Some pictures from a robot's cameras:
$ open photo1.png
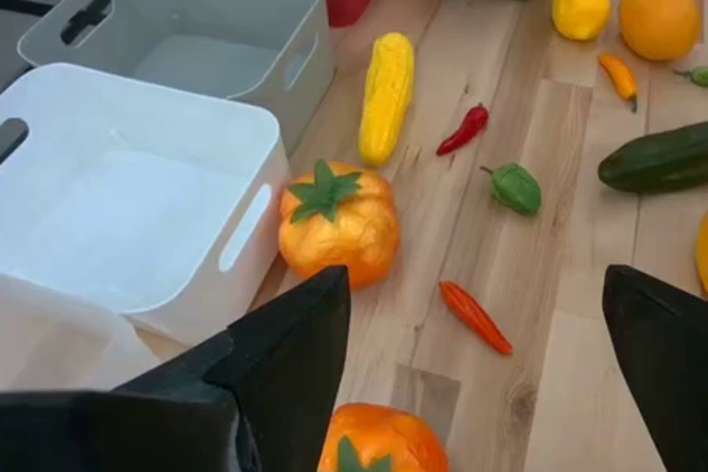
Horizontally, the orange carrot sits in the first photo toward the right.
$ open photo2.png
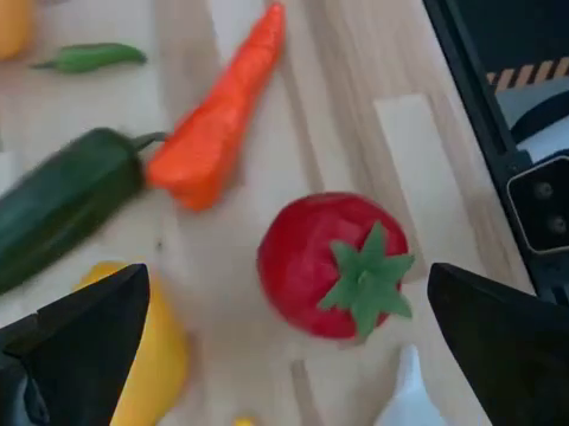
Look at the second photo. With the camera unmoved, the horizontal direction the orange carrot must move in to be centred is right.
